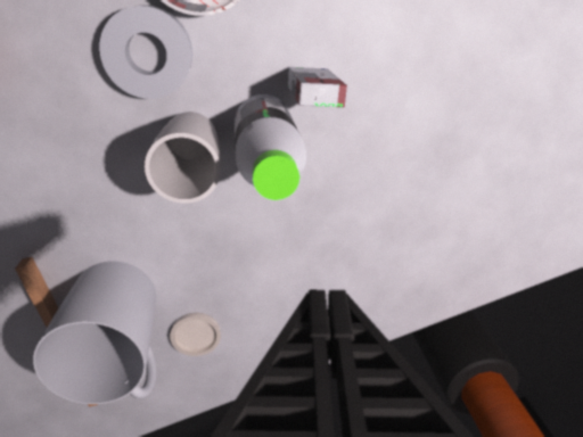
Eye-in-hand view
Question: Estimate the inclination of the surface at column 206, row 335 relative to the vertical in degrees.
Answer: 90 deg.

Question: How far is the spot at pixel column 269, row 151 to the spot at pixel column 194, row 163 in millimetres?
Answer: 136 mm.

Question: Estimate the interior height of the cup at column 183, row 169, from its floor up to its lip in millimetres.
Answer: 79 mm.

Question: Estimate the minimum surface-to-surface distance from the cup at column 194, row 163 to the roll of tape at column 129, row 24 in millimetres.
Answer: 19 mm.

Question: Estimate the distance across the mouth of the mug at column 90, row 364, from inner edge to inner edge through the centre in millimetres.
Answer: 85 mm.

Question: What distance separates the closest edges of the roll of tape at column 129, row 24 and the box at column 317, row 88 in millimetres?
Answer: 81 mm.

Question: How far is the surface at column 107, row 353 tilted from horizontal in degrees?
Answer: 87 deg.

